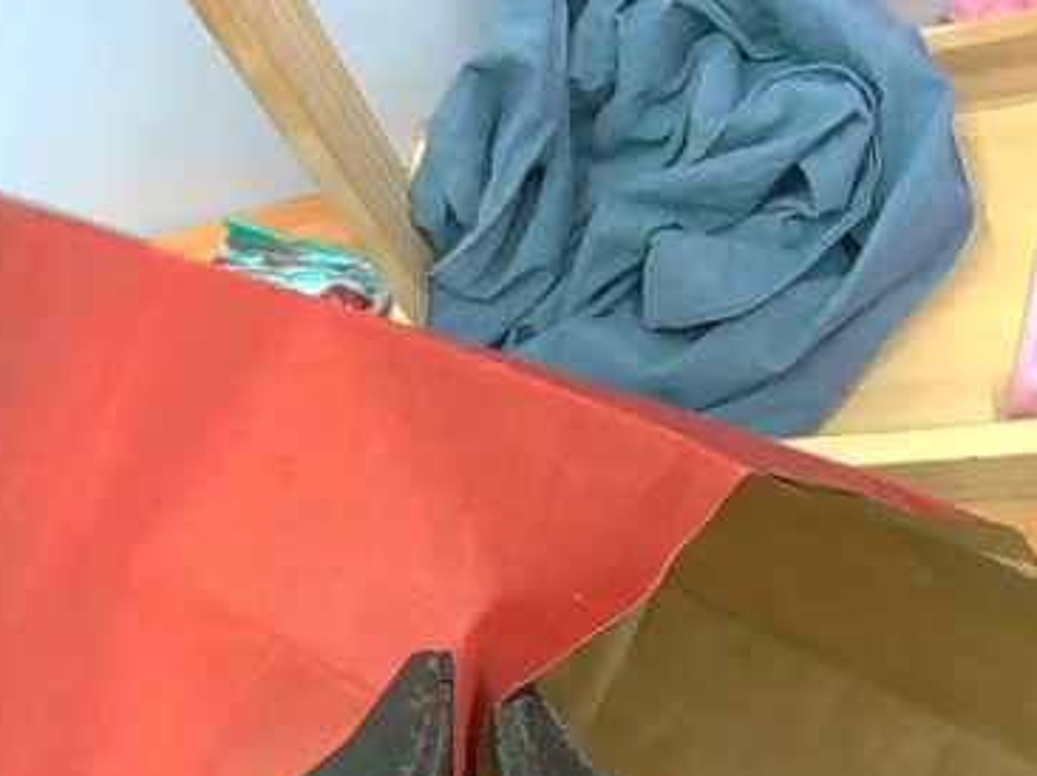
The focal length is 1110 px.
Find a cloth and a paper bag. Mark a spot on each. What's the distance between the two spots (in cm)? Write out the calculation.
Cloth: at (692, 191), depth ≈ 50.0 cm
Paper bag: at (137, 514), depth ≈ 19.8 cm
Difference in the image plane ≈ 22.4 cm
Depth difference = 50.0 − 19.8 = 30.2 cm
Distance = √(difference in the image plane² + depth difference²) = √(22.4² + 30.2²) = 37.6 cm
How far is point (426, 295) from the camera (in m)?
0.55
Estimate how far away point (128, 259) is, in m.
0.23
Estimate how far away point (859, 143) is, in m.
0.46
